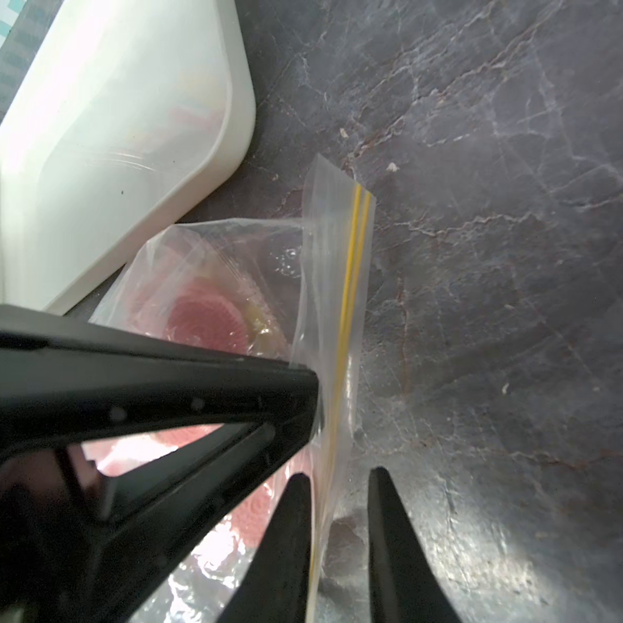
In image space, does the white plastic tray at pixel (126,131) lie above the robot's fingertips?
yes
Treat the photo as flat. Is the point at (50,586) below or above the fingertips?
below
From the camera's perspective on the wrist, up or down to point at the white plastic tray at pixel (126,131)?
up
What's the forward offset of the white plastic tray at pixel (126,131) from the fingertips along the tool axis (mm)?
224 mm
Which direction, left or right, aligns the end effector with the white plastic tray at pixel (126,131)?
left
